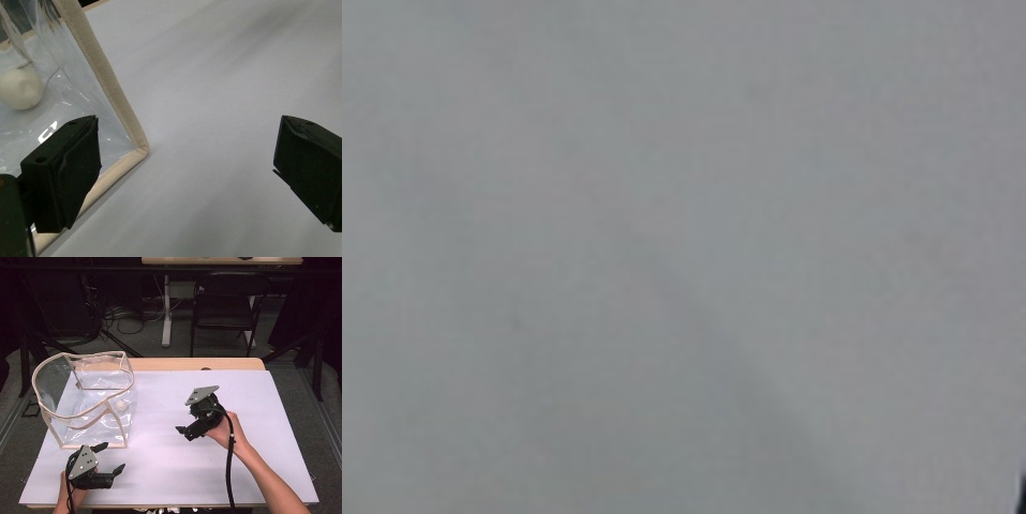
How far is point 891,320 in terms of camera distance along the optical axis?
0.27m

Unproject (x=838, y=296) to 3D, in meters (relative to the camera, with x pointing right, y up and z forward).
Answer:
(0.034, -0.009, 0.265)

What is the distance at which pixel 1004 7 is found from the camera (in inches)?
13.08

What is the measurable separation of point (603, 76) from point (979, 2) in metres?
0.12

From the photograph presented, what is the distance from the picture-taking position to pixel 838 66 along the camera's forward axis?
303mm

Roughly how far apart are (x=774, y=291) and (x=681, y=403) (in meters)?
0.04

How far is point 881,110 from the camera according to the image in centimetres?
29.9

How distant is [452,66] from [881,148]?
11.1 centimetres

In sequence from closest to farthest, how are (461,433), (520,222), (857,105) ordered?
(461,433) < (520,222) < (857,105)

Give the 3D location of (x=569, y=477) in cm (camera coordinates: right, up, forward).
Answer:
(-2.4, -4.6, 22.1)

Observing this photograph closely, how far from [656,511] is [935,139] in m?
0.13

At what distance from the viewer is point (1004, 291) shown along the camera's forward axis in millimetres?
280

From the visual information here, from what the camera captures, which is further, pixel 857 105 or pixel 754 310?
pixel 857 105

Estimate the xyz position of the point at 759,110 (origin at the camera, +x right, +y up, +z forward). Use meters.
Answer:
(0.017, 0.037, 0.287)

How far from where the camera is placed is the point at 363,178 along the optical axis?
240mm

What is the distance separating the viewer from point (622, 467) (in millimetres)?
226

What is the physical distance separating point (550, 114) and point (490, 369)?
71 mm

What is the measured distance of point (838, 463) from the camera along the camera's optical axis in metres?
0.24

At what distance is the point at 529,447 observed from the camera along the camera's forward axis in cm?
22.1

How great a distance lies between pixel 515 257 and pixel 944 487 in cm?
10.5

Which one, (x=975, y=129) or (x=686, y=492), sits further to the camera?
(x=975, y=129)

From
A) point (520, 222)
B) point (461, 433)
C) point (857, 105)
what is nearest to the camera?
point (461, 433)

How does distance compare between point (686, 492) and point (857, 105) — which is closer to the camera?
point (686, 492)
